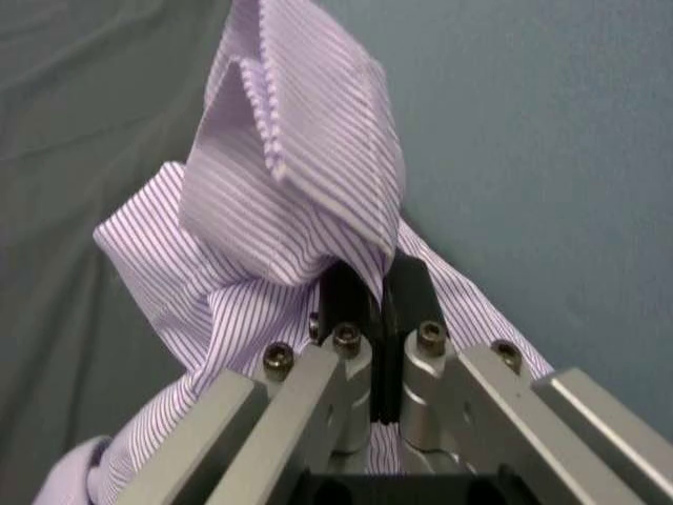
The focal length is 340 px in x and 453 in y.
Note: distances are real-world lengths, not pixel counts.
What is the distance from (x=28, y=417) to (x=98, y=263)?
98 mm

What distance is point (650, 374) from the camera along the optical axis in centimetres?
31.6

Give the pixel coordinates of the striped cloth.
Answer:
[296, 169]

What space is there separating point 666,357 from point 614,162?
5.60 inches

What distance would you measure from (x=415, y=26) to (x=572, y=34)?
0.153 metres

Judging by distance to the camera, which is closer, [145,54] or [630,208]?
[630,208]

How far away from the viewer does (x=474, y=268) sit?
0.418 meters

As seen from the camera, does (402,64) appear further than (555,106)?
Yes

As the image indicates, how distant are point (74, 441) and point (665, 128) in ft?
1.531

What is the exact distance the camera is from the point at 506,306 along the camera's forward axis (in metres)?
0.401

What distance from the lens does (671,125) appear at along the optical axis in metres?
0.254

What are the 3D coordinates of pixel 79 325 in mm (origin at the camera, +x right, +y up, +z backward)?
(-201, -42, -268)

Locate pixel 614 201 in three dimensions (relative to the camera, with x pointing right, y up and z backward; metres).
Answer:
(0.245, 0.035, -0.293)

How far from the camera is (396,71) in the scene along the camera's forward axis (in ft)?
1.346

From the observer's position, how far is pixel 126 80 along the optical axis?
1.264 ft

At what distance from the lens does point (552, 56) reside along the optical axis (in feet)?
0.961

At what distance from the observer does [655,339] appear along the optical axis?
0.996 feet
